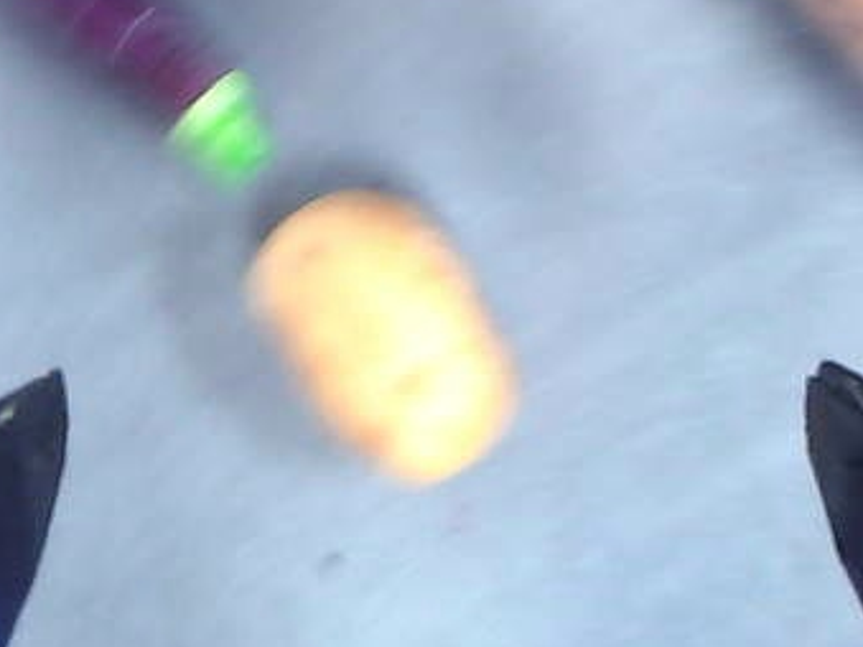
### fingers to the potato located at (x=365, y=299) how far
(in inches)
8.1

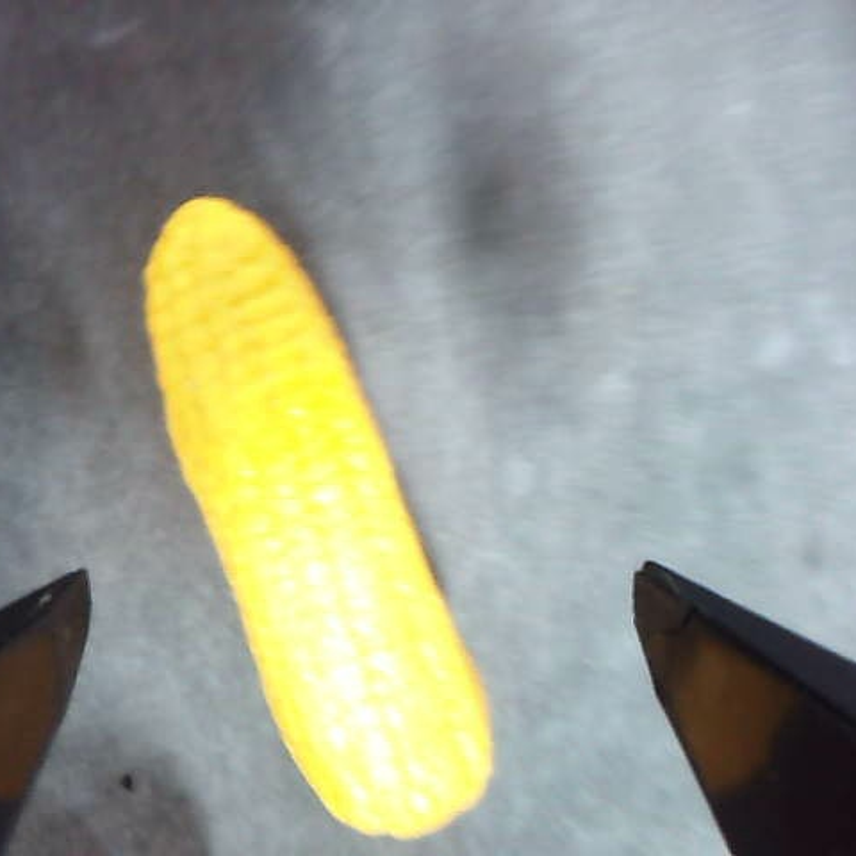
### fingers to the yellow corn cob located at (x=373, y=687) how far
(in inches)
1.3

